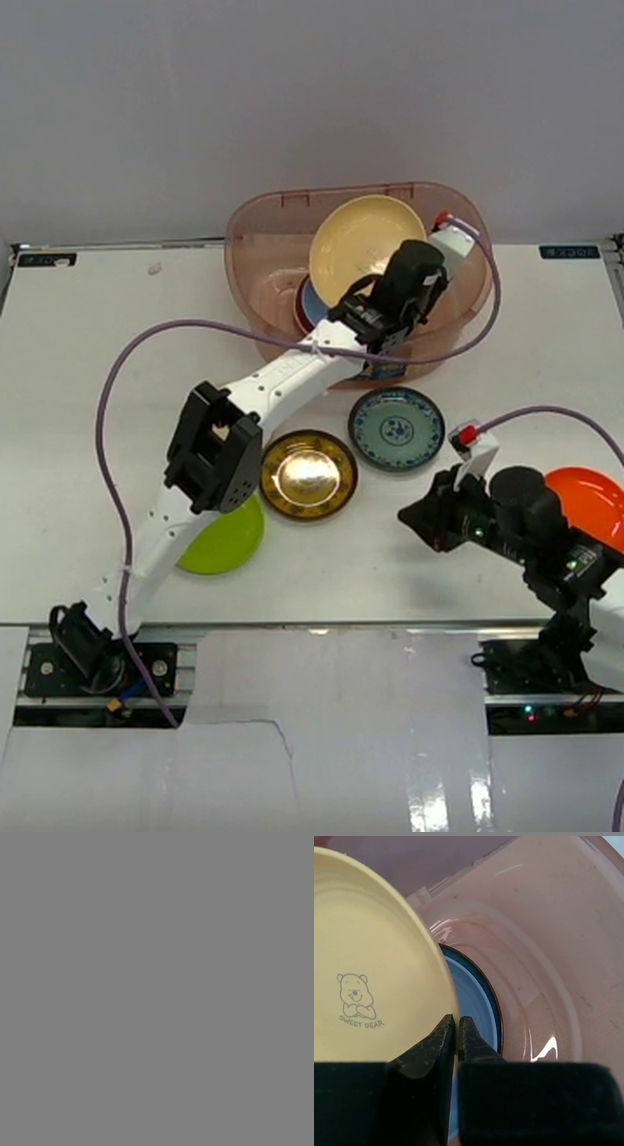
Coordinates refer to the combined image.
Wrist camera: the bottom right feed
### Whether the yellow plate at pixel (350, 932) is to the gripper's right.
no

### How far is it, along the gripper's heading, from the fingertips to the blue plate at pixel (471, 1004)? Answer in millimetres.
69 mm

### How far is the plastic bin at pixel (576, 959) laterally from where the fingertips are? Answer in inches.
right by 4.8 in

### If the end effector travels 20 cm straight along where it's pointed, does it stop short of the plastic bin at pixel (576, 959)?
no

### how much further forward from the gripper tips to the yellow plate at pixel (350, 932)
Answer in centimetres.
4.8 cm

